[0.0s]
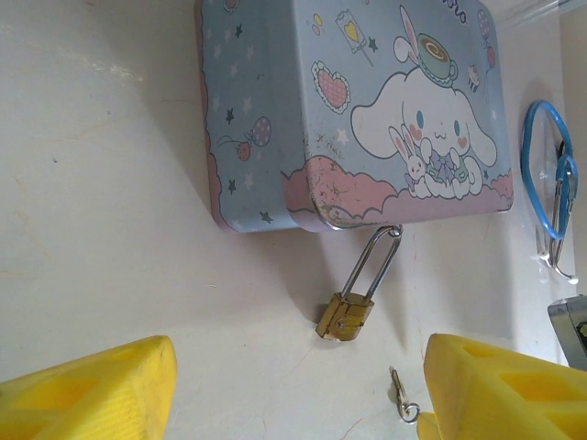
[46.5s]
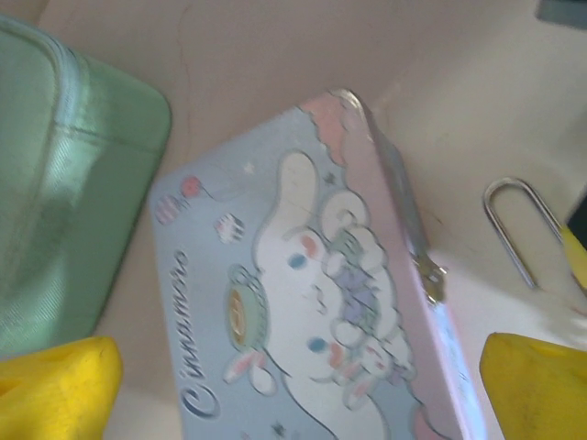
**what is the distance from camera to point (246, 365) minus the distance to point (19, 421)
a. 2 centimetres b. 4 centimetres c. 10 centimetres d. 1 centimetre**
c

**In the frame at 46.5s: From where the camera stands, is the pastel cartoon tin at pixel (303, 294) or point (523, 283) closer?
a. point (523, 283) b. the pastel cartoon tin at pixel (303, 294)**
b

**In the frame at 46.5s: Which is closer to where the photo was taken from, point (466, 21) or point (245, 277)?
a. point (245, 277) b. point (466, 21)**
a

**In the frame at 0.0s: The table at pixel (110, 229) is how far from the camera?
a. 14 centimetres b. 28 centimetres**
a

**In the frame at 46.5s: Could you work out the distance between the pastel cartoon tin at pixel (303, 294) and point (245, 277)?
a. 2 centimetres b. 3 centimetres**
b

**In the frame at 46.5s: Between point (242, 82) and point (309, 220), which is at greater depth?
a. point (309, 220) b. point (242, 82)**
b

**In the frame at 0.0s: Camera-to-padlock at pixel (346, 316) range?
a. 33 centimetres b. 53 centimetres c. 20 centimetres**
c

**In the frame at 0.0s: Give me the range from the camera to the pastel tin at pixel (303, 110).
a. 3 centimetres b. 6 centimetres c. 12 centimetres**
c

